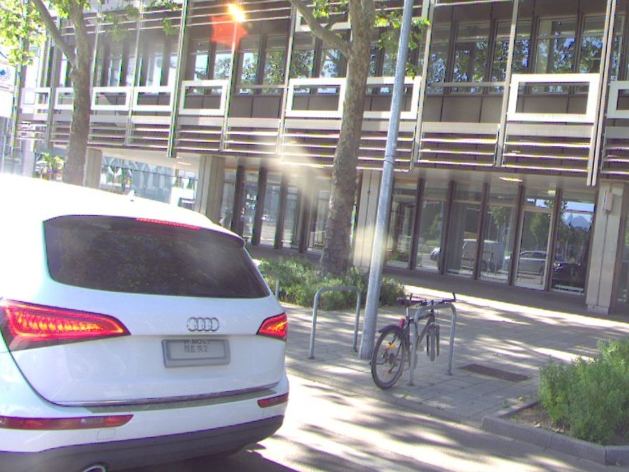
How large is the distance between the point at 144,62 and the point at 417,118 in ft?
45.2

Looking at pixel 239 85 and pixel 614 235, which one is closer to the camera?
pixel 614 235

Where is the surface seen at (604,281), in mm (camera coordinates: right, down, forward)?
(7125, 1075, 16002)

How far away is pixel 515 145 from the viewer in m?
16.2

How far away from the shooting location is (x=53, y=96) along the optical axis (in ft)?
97.6

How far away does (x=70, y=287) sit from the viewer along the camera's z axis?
337 cm

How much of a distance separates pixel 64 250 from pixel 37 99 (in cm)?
3268

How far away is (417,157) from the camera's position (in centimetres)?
1819

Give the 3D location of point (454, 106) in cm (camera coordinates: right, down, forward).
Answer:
(386, -347, 1877)

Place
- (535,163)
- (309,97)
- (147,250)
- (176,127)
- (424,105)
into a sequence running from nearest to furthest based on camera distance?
(147,250)
(535,163)
(424,105)
(309,97)
(176,127)

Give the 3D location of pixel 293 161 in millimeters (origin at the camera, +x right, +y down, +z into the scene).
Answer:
(-589, -2318, 22713)

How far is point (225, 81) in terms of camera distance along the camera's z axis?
85.3 ft

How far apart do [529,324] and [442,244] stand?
8.91 meters

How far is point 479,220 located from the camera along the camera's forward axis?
21.3 m

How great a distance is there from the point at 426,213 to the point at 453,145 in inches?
191

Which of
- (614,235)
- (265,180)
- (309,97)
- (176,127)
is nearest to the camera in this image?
(614,235)

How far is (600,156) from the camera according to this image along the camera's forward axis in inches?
584

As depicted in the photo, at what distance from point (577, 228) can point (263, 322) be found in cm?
2774

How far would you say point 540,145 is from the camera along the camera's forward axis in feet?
51.9

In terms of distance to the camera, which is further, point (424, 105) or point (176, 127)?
point (176, 127)

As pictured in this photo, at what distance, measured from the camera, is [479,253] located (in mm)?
21404

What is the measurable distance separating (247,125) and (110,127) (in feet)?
28.2

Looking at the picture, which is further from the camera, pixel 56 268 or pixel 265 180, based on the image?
pixel 265 180
